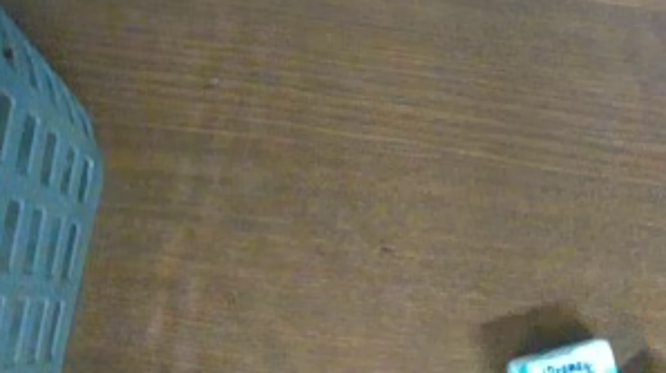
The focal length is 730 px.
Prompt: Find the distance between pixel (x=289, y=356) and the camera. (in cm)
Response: Roughly 39.1 centimetres.

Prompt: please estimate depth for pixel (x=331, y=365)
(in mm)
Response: About 387 millimetres from the camera.

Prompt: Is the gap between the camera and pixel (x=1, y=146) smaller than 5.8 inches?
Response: No.

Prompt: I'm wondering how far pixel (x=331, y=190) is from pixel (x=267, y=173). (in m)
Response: Close to 0.038 metres.

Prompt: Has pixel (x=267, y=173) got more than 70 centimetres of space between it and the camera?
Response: No.

